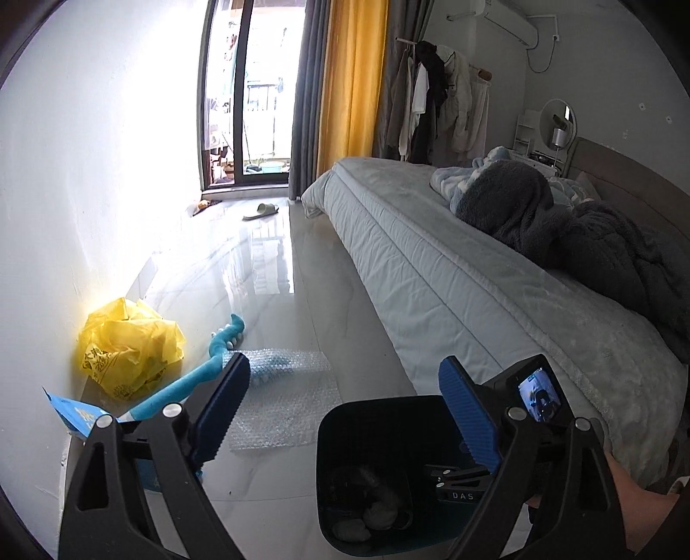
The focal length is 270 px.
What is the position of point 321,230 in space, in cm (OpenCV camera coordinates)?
(-12.1, -31.2, 148.3)

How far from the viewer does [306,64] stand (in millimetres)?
1300

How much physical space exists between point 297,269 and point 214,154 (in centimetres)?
158.2

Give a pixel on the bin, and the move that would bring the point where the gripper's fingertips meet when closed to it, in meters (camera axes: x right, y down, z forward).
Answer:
(388, 465), offset (0.100, 0.357, 0.346)

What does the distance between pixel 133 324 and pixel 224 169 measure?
6.067ft

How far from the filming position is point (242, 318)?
85.9cm

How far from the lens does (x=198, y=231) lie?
55.63 inches

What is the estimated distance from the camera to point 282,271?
1.112 m

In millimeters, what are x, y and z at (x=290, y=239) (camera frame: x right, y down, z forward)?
(-273, -240, 1367)

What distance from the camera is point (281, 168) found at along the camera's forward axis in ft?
6.807

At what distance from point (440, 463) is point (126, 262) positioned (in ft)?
3.758

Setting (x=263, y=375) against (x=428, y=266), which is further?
(x=263, y=375)

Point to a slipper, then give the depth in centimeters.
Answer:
(263,211), 162.5 centimeters

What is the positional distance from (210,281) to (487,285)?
3.320 ft

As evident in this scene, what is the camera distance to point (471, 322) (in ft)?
1.143

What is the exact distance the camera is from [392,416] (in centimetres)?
35.2

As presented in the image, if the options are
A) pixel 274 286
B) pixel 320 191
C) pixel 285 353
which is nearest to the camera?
pixel 285 353

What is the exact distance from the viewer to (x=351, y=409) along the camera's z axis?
336mm

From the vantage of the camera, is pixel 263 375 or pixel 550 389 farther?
pixel 263 375

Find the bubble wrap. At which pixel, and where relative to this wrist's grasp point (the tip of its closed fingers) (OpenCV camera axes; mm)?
(284, 400), offset (-149, 261, 492)
